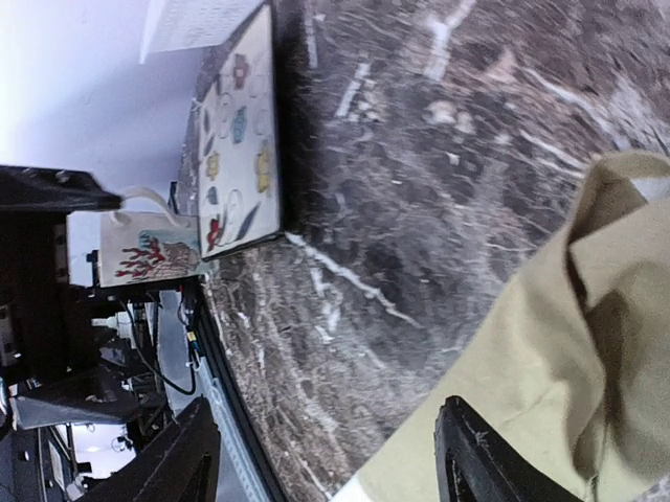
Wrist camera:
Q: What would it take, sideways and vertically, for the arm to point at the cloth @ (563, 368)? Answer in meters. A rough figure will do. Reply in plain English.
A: Move 0.07 m to the right and 0.01 m up to align with the cloth @ (563, 368).
